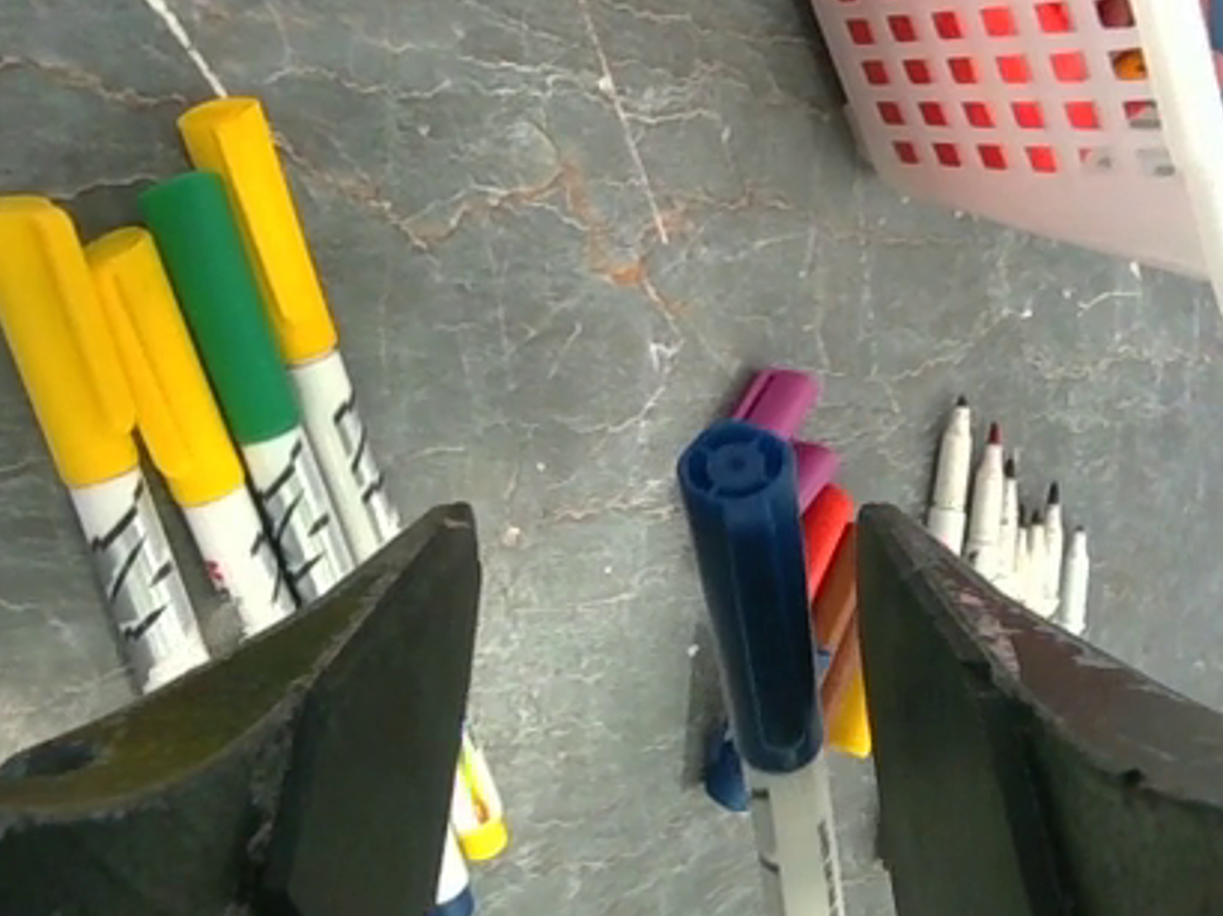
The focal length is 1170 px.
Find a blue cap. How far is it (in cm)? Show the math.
Pixel: (738, 469)
Endpoints: (704, 602), (807, 591)
Apparent span = sqrt((807 - 704)^2 + (602 - 591)^2) = 104 px
True span: about 1.1 cm
Depth = focal length * true span / apparent span = 1170 * 1.1 / 104 = 12.4 cm
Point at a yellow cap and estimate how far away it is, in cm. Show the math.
Pixel: (180, 425)
Endpoints: (107, 237), (209, 498)
Apparent span = sqrt((209 - 107)^2 + (498 - 237)^2) = 280 px
True span: about 4.1 cm
Depth = focal length * true span / apparent span = 1170 * 4.1 / 280 = 17.1 cm
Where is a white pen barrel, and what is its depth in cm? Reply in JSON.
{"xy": [141, 583], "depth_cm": 16.9}
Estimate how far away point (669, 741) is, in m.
0.260
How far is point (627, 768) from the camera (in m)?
0.252
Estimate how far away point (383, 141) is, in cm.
20.5
